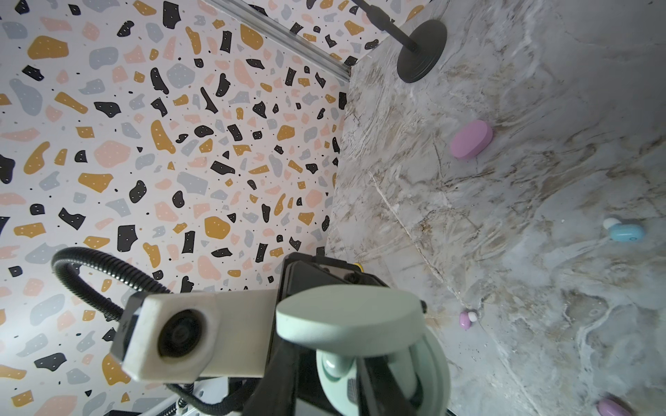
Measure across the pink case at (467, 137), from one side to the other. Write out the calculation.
Real span ≈ 4.5 cm
Edge pixels: (460, 130), (481, 150)
Span in pixels = √((481 - 460)² + (150 - 130)²) = 29 px
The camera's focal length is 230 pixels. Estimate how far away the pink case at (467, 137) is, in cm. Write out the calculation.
Depth = focal length × real span / span in pixels = 230 × 4.5 / 29 = 35.7 cm
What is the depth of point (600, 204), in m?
0.248
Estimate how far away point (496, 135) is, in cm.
34.9
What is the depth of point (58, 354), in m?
0.474
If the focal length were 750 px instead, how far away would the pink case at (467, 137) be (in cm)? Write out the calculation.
Depth = focal length × real span / span in pixels = 750 × 4.5 / 29 = 116.4 cm
